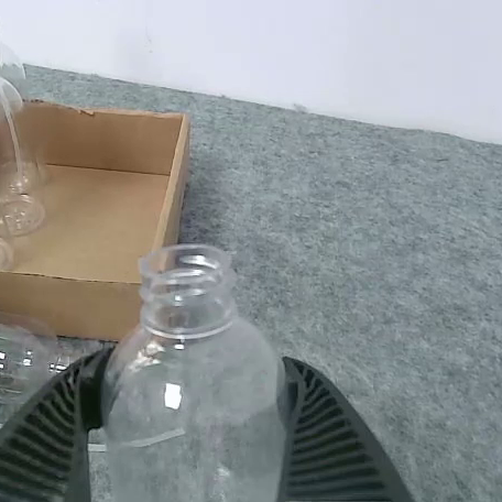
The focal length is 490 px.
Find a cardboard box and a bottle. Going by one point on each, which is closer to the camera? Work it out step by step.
Cardboard box: at (116, 162), depth ≈ 35.2 cm
Bottle: at (194, 382), depth ≈ 11.0 cm
Depths: 11.0 < 35.2
Closer: bottle
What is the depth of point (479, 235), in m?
0.333
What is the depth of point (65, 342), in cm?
26.8
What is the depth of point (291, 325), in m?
0.281
